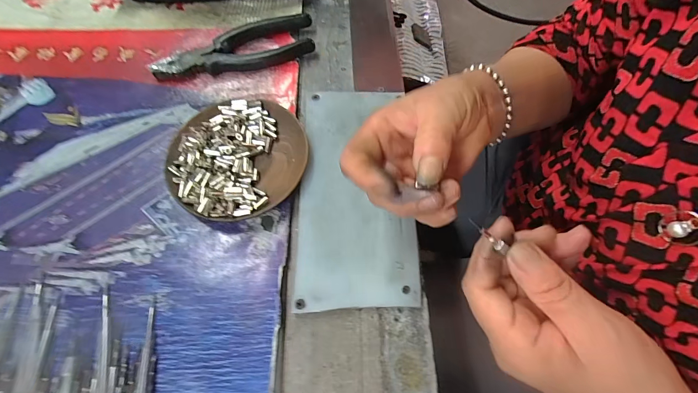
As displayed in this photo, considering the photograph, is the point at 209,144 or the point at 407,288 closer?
the point at 407,288

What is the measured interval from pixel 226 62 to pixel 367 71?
0.476ft

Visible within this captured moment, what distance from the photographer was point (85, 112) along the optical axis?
311 millimetres

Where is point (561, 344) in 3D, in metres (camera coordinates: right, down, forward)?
(0.107, 0.075, 0.165)

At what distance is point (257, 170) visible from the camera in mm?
281

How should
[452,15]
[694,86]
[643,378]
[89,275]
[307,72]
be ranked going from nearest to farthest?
[643,378]
[694,86]
[89,275]
[307,72]
[452,15]

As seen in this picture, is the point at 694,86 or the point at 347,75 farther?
the point at 347,75

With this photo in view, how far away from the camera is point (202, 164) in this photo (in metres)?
0.27

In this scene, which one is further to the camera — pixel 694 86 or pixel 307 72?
pixel 307 72

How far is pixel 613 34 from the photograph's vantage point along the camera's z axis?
0.26 m

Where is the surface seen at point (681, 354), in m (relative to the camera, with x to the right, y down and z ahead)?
(0.200, 0.095, 0.197)

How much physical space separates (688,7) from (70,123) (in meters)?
0.48

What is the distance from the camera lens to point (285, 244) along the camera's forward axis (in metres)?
0.26

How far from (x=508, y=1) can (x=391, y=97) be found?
4.993ft

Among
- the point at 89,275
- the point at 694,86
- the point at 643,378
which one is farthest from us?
the point at 89,275

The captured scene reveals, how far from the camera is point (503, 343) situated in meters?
0.17

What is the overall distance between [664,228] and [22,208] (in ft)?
1.55

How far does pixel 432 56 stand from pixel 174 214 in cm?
107.2

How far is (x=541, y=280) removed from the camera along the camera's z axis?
16.9 cm

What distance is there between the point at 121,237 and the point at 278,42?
0.25 metres

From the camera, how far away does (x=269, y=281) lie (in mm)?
247

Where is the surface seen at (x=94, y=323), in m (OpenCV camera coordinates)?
(-0.182, 0.091, 0.234)

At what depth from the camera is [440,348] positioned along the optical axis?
41.4 cm
